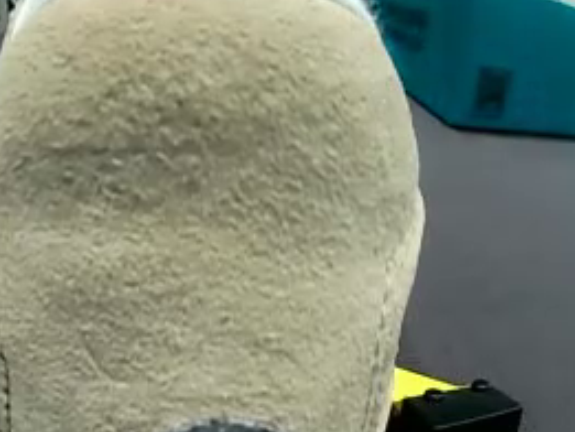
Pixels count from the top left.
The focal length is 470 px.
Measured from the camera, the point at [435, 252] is 23.3 cm away.
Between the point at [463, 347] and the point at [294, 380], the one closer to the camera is the point at [294, 380].
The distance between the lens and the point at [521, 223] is 27.1 cm.
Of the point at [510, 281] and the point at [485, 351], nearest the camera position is the point at [485, 351].
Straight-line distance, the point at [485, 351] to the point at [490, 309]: 2.9 cm.
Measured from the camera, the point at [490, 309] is 19.9 cm away.
